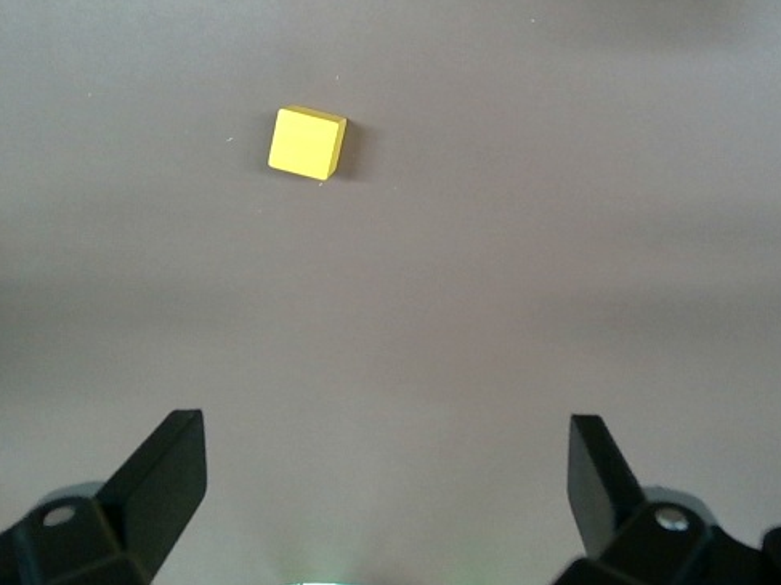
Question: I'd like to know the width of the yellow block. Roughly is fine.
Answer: Roughly 0.05m.

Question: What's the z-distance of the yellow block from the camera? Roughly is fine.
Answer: It's 0.50m away.

